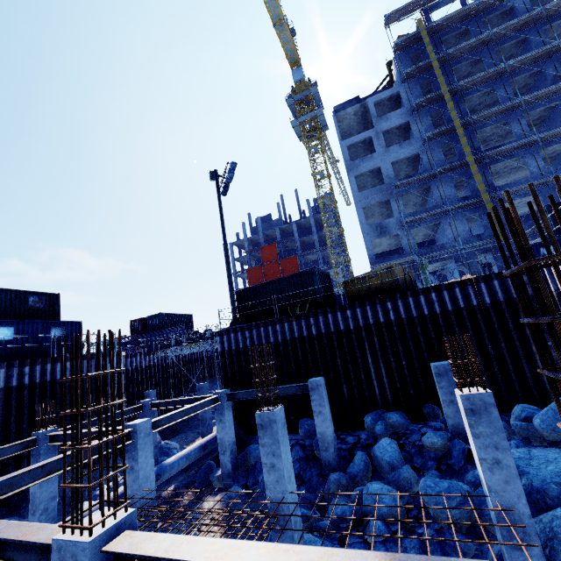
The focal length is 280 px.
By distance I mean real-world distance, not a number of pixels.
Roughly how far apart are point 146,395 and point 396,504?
763 inches

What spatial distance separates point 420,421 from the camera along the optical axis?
1257cm

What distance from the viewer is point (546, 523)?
18.9 feet

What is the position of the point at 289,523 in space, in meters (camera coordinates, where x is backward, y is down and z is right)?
(-6.96, 6.04, 0.23)

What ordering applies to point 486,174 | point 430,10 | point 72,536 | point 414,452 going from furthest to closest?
1. point 430,10
2. point 486,174
3. point 414,452
4. point 72,536

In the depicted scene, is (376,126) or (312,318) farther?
(376,126)

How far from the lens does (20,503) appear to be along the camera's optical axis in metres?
13.1

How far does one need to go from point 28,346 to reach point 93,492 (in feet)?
30.7

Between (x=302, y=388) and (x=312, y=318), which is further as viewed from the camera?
(x=312, y=318)

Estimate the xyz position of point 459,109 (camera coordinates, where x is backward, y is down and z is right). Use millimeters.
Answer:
(-28562, -17450, 18253)

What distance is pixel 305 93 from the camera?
48.0 m

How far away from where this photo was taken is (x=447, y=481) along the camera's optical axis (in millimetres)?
7938

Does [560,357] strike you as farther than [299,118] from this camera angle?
No

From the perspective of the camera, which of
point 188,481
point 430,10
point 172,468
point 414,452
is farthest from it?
point 430,10

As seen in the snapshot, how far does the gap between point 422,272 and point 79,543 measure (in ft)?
98.0

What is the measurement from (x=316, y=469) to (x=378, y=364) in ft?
17.6

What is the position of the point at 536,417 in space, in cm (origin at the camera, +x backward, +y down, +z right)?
(-867, 424, 793)

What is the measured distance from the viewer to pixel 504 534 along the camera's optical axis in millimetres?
5457

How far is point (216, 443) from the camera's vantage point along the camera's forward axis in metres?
15.4

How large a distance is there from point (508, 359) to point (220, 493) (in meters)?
14.0

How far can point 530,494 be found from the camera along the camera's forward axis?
6660mm

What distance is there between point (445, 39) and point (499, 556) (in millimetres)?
43660

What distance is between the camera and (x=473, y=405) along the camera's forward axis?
5938 millimetres
